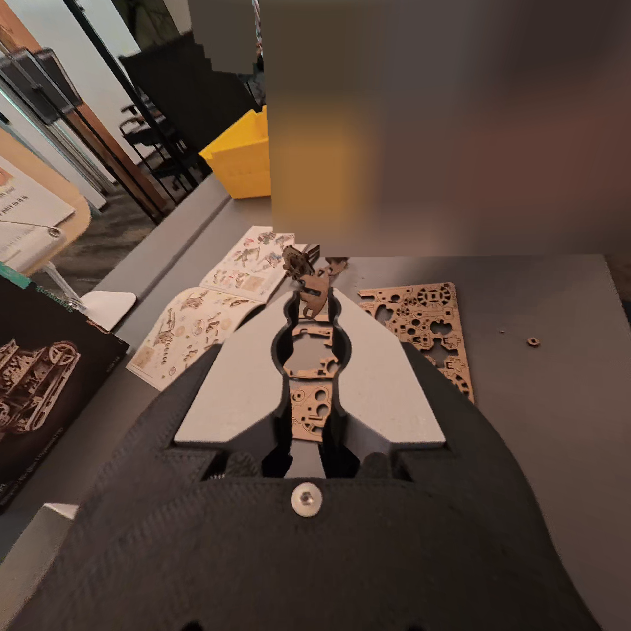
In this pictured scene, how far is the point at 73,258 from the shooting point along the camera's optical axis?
9.064 feet

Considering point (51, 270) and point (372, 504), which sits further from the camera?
point (51, 270)

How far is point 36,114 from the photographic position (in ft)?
5.600

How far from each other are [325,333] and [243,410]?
0.687ft

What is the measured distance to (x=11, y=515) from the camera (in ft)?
0.857

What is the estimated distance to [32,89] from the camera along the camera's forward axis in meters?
1.654

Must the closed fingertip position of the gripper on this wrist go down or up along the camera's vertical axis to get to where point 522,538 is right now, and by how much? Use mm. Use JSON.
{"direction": "down", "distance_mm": 55}

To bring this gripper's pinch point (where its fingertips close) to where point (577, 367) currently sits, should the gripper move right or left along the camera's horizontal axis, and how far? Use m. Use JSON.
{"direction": "right", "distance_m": 0.194}

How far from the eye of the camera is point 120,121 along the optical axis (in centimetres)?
394.1

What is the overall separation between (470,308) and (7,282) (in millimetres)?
444

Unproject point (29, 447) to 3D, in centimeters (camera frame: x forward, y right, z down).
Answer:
(27.8, -30.0, 13.8)

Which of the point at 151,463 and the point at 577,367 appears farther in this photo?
the point at 577,367

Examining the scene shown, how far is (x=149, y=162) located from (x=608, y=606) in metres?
5.724

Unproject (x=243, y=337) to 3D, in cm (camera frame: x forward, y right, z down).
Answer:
(9.8, -2.7, 0.8)

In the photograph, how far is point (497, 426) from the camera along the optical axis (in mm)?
188

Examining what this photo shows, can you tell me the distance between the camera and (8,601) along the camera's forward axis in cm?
20.0

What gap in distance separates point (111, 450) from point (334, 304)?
0.992 ft

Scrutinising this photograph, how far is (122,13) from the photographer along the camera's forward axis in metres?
4.621

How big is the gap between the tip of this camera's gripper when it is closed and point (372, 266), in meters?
0.193

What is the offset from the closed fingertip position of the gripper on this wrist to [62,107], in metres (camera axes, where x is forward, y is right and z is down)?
(1.641, -1.715, -1.394)

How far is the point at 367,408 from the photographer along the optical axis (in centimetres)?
7.2

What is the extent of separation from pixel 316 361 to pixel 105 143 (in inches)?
123.46

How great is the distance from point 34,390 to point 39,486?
98 millimetres

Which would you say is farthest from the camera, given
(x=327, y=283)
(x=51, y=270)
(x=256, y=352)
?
(x=51, y=270)

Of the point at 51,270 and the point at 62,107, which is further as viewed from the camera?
the point at 62,107

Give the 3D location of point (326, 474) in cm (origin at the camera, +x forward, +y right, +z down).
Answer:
(20.1, 0.8, 12.1)

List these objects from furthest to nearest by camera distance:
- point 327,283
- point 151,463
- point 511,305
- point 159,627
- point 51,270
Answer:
point 51,270
point 511,305
point 327,283
point 151,463
point 159,627
